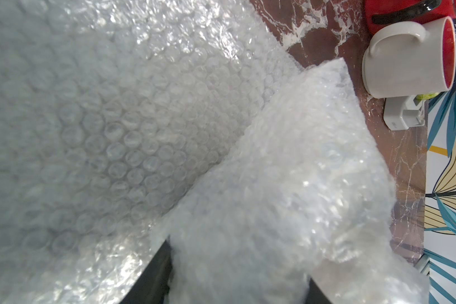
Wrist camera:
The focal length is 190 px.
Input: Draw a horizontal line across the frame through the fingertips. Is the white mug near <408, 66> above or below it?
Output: above
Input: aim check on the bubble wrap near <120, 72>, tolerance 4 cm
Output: nope
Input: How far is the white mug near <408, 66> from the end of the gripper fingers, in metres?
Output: about 0.308 m
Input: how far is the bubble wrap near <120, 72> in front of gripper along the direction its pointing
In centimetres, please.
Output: about 4.7 cm
